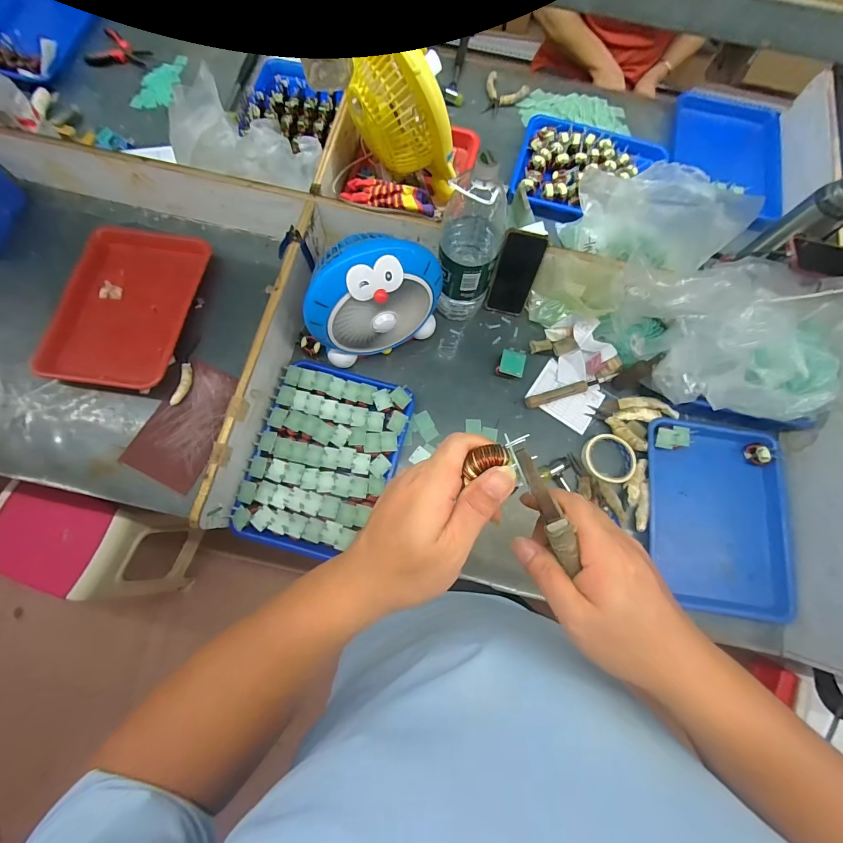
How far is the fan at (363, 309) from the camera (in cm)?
65.6
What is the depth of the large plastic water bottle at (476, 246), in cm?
65.4
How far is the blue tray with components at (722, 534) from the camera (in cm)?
70.6
